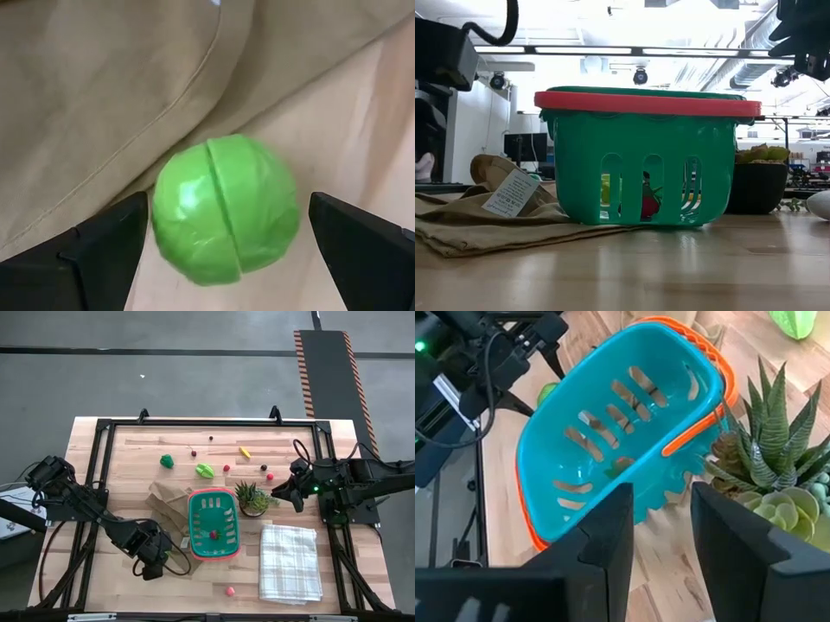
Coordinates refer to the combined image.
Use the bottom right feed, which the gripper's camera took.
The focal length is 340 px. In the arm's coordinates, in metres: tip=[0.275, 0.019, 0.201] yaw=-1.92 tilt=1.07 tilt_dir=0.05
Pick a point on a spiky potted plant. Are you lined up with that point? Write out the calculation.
Spiky potted plant: at (785, 462)
Going straight down, the gripper lands at: (809, 591)
Gap right in the picture ≈ 0.020 m, ignoring height (the point only appears left of the landing spot because of the viewpoint)
Gap up in the picture ≈ 0.059 m
Picture right, in the arm's axes = (cos(yaw), sin(yaw)) = (cos(-1.92), sin(-1.92)) = (-0.342, -0.940)
Picture up, in the arm's axes = (-sin(yaw), cos(yaw)) = (0.940, -0.342)
Move = gap right * picture right + gap up * picture up = 0.020 * (-0.342, -0.940) + 0.059 * (0.940, -0.342) = (0.049, -0.039) m
Goal = tip + move = (0.275, 0.019) + (0.049, -0.039) = (0.324, -0.020) m
Length of the move = sqrt(0.049^2 + (-0.039)^2) = 0.063 m
Lined up (within 0.02 m)? 0.063 >= 0.02, so no
